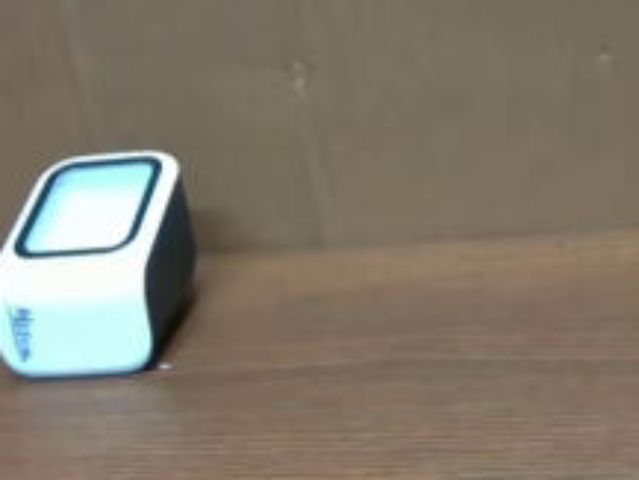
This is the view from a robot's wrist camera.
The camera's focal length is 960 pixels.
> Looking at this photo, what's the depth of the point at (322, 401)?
48.2 cm
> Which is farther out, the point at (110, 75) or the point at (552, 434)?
the point at (110, 75)
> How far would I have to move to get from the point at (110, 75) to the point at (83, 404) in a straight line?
23.7 cm
